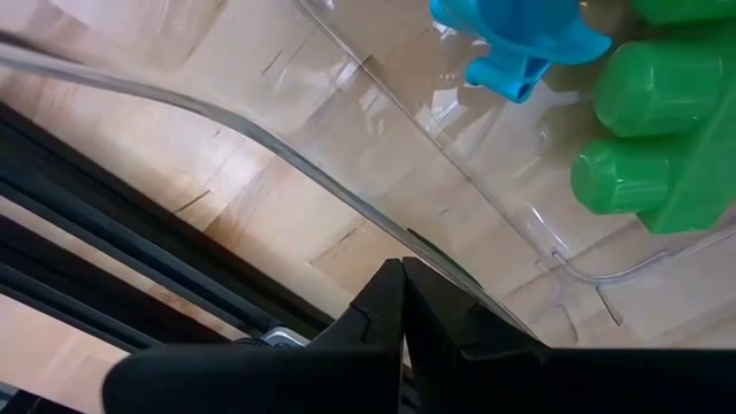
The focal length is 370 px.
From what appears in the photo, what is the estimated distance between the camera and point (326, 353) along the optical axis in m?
0.04

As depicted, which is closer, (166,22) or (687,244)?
(166,22)

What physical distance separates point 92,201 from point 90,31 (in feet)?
0.21

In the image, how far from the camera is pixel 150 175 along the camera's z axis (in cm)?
14.7

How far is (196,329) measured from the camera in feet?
0.65

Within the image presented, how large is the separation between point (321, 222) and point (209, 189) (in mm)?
47

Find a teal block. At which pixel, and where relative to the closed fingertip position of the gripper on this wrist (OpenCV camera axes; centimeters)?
[518,35], offset (2.8, -6.4, -1.5)

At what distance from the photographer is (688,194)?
118 millimetres

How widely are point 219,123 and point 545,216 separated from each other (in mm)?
138

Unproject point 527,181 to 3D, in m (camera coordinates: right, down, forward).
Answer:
(0.064, -0.012, 0.151)

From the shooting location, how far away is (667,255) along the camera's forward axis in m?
0.17

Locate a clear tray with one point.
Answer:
(288, 161)

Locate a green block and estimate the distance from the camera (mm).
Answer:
(656, 137), 117 mm

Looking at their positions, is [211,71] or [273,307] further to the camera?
[273,307]

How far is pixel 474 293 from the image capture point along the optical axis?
18.4cm

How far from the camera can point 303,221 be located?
0.16 m

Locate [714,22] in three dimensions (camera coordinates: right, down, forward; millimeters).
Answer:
(99, -54, 106)

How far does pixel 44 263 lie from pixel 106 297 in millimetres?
30

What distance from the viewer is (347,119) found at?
13.6 centimetres

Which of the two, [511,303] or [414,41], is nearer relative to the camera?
[414,41]
